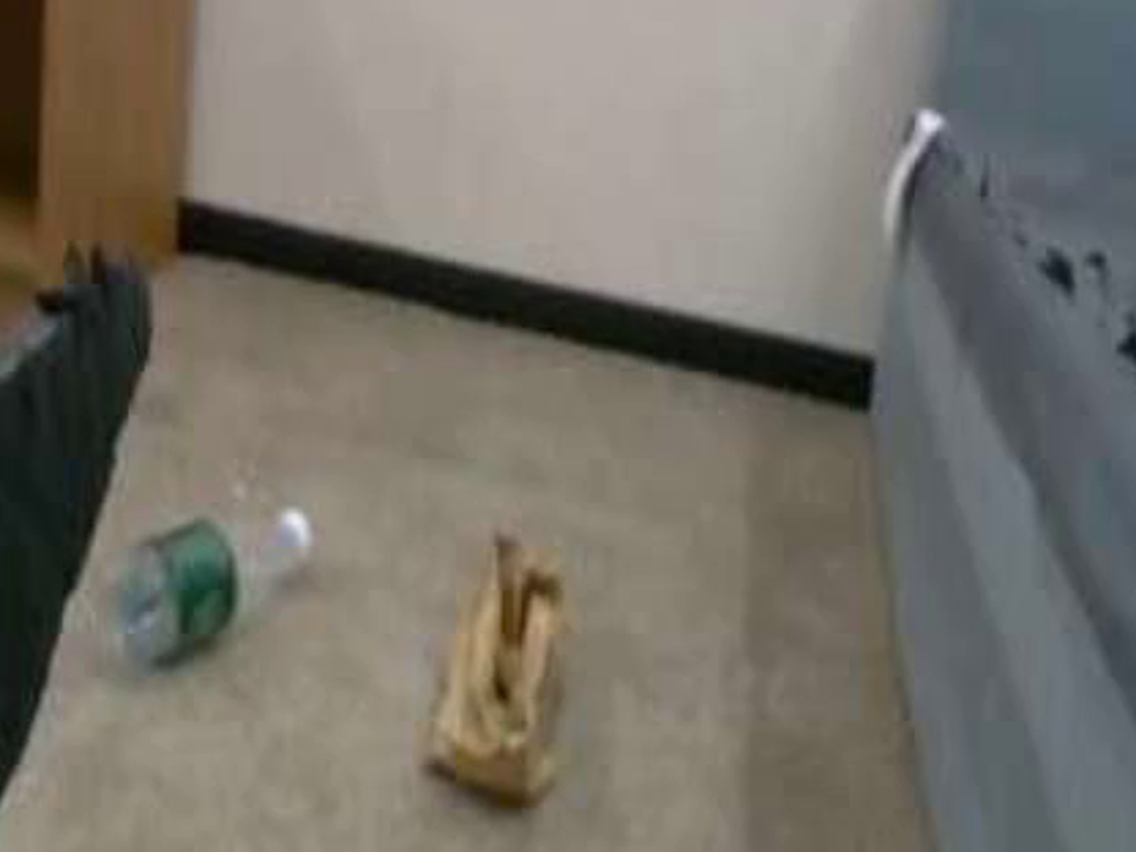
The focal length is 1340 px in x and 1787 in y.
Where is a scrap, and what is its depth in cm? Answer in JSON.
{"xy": [495, 670], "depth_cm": 89.2}
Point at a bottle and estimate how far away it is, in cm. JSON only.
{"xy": [206, 588], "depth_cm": 89.4}
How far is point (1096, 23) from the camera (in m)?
1.282
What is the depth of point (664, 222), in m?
1.527
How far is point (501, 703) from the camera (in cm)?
87.7
